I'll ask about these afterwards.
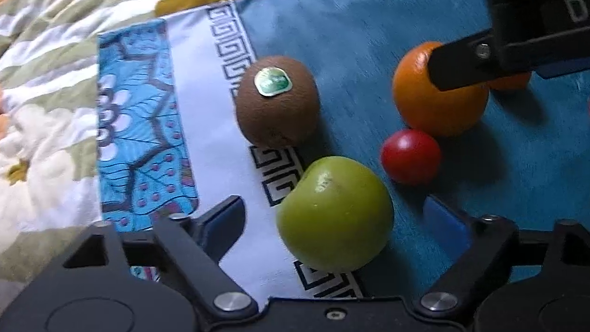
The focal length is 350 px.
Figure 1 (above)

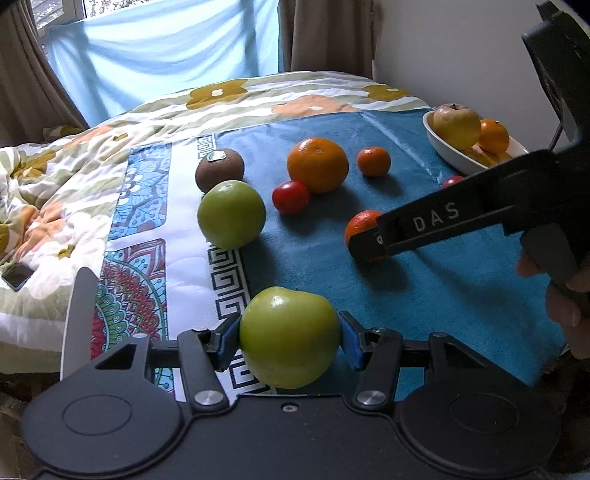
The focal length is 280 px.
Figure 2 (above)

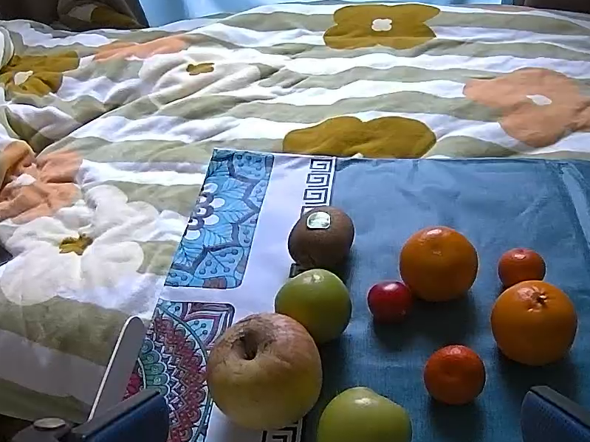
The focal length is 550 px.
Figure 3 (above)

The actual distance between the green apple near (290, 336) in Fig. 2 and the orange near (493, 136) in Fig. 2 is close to 413mm.
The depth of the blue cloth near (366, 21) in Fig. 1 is 279mm.
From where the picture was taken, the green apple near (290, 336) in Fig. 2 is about 113mm away.
